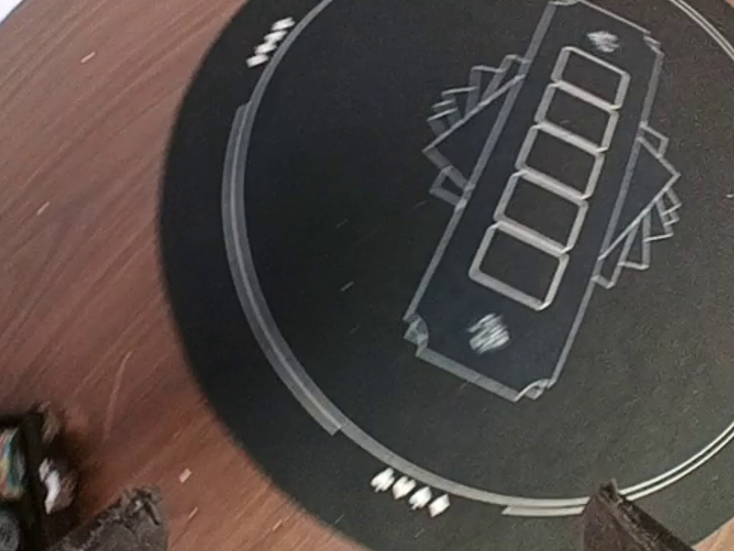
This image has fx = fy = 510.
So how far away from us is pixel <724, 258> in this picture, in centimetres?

It's roughly 26.4 centimetres from the lens.

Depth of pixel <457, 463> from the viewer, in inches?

Roughly 9.8 inches.

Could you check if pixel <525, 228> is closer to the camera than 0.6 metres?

yes

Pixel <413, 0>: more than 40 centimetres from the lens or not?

no

